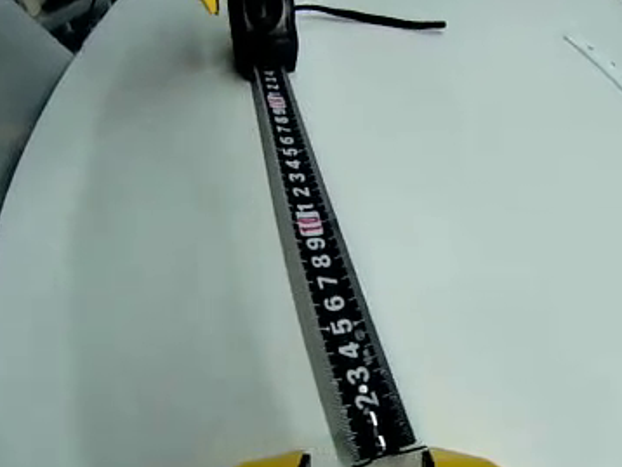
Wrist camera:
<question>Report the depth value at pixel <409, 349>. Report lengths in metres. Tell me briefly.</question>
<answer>That's 0.141 meters.</answer>
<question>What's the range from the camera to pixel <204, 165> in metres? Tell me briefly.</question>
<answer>It's 0.209 meters away.</answer>
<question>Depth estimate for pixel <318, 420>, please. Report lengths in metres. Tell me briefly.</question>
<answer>It's 0.128 meters away.</answer>
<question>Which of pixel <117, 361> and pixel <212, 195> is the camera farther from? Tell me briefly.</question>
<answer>Pixel <212, 195>, it's more distant.</answer>
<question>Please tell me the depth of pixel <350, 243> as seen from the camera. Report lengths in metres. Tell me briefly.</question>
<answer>Approximately 0.171 meters.</answer>
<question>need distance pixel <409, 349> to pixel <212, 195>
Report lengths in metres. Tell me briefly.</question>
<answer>0.128 meters</answer>
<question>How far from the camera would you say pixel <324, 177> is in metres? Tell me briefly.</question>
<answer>Maybe 0.196 meters.</answer>
